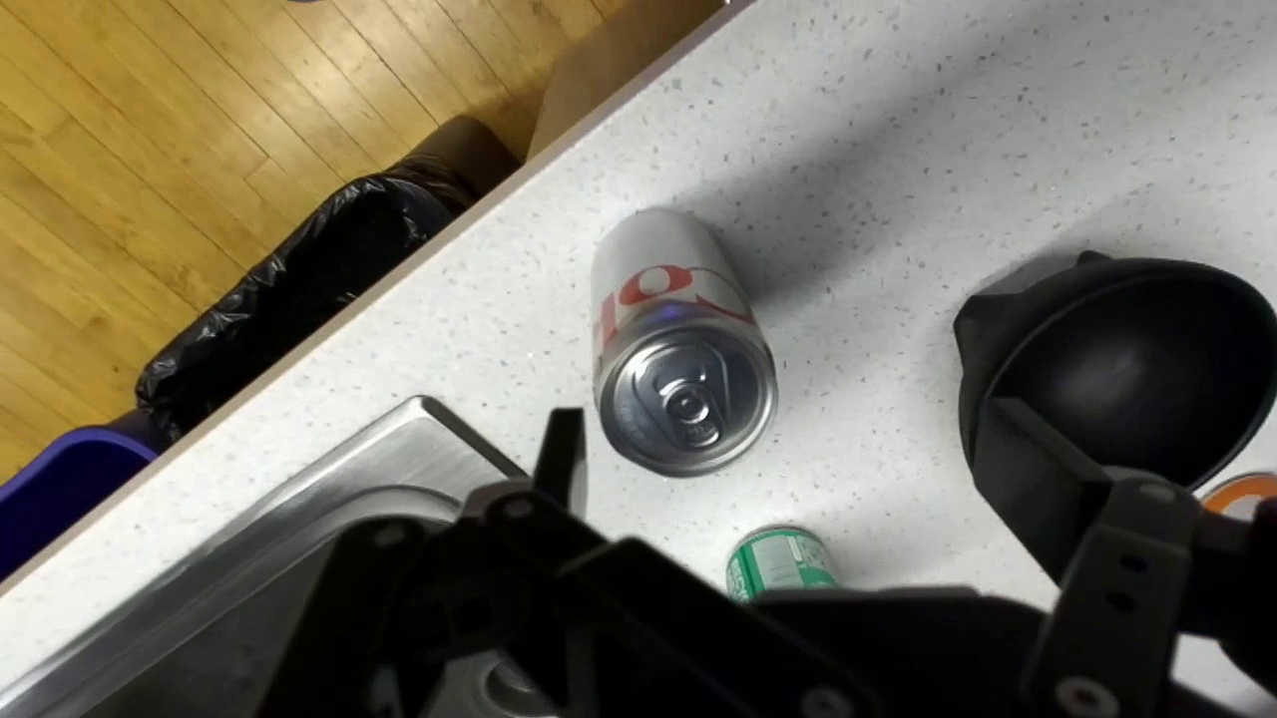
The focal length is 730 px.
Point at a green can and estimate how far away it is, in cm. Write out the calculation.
Position in the image: (783, 559)
Edges: (727, 569), (829, 554)
Size in pixels = sqrt((829 - 727)^2 + (569 - 554)^2) = 103 px
True size ≈ 5.3 cm
Depth = focal length * true size / size in pixels = 730 * 5.3 / 103 = 37.6 cm
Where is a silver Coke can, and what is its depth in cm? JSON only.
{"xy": [689, 398], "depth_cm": 21.6}
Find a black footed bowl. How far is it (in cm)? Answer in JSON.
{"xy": [1137, 369], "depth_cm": 32.9}
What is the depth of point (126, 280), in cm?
118.2
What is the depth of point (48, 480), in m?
0.783
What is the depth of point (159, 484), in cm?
34.3
